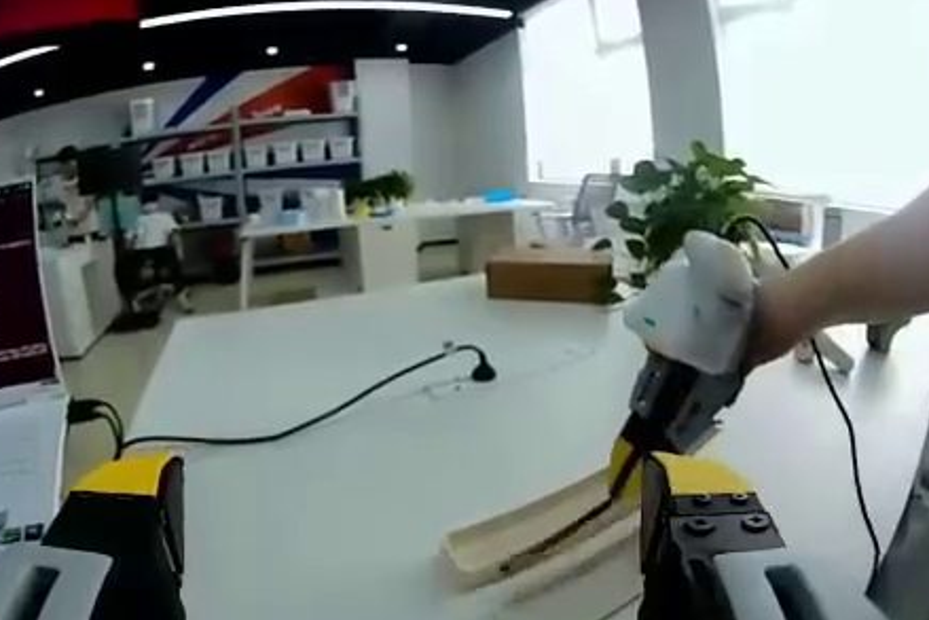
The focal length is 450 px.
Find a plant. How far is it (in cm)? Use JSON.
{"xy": [703, 191], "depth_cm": 87.2}
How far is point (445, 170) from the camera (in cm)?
614.4
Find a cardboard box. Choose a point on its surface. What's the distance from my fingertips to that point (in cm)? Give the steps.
Where the fingertips would meet: at (428, 432), depth ≈ 12.4 cm
Cardboard box: at (519, 271), depth ≈ 99.2 cm
Forward = object depth - fingertip depth = 99.2 - 12.4 = 86.8 cm
Right of the fingertips ≈ 18.7 cm
Down from the fingertips ≈ -2.2 cm
Straight-line distance = √(forward² + right² + down²) = √(86.8² + 18.7² + (-2.2)²) = 88.8 cm
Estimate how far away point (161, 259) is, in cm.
421.1
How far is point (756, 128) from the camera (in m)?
2.203
